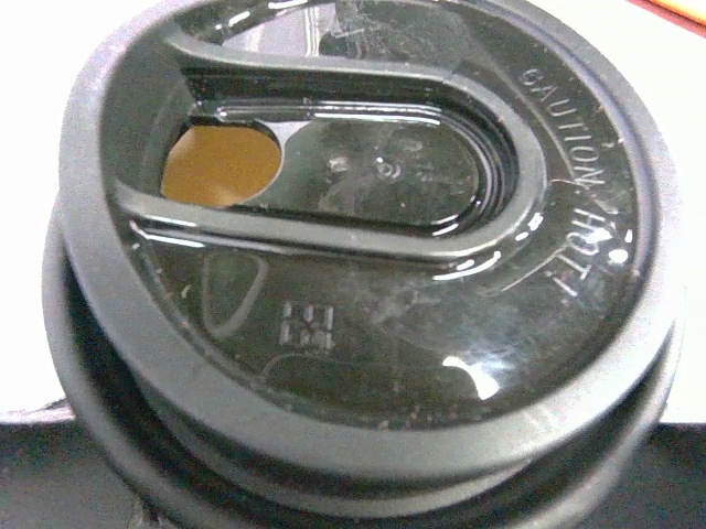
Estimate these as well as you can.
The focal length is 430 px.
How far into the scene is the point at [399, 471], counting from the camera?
4.3 cm
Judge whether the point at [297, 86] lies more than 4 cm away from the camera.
yes
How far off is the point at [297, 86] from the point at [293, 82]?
0.1 cm
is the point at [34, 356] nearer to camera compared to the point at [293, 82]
no
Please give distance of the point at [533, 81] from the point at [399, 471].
6.1 cm
